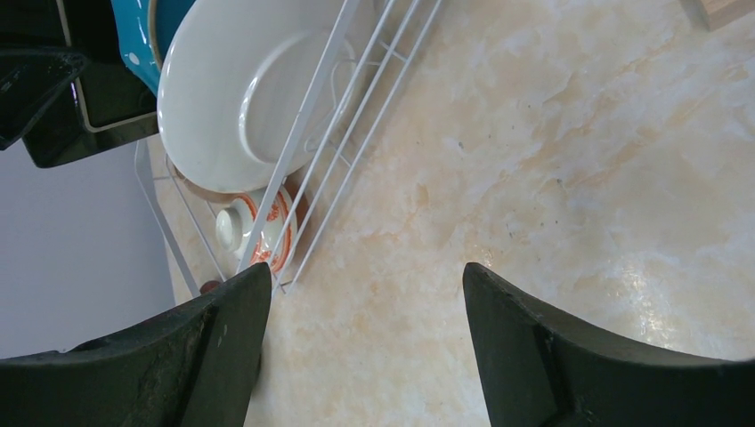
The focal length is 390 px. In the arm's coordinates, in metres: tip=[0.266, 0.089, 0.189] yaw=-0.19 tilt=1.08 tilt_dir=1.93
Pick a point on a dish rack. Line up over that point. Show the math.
Dish rack: at (404, 20)
Spot straight below the gripper: (543, 242)
Gap right in the image ~ -0.119 m
Gap up in the image ~ 0.193 m
Image right, in the arm's axes = (cos(yaw), sin(yaw)) = (cos(-0.19), sin(-0.19)) = (0.982, -0.189)
Image up, in the arm's axes = (-sin(yaw), cos(yaw)) = (0.189, 0.982)
Move = gap right * image right + gap up * image up = -0.119 * (0.982, -0.189) + 0.193 * (0.189, 0.982) = (-0.080, 0.212) m
New position = tip + move = (0.266, 0.089) + (-0.080, 0.212) = (0.186, 0.301) m
Length of the move = sqrt((-0.080)**2 + 0.212**2) = 0.227 m
Lined up before moving (within 0.02 m)? 0.227 >= 0.02, so no
